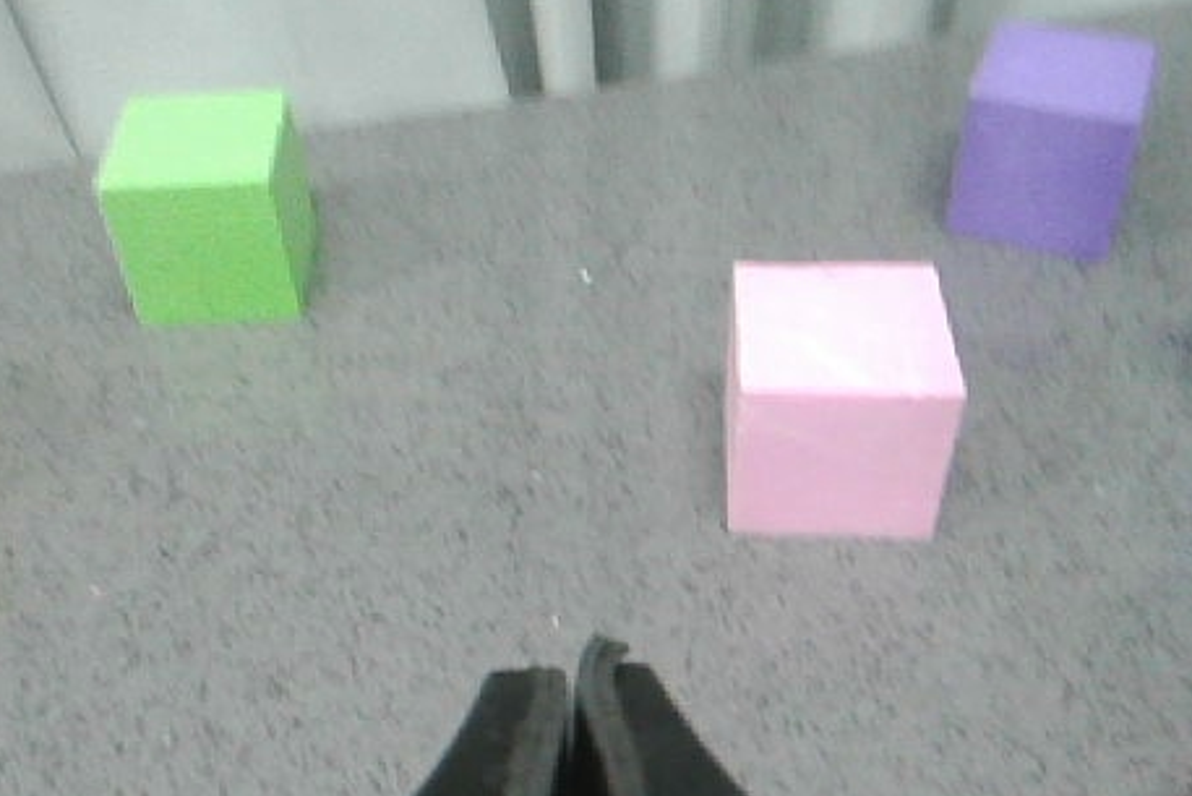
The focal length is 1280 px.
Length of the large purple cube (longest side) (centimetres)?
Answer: 8.2
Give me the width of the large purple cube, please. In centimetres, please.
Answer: 5.8
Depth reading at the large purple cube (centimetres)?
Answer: 45.6
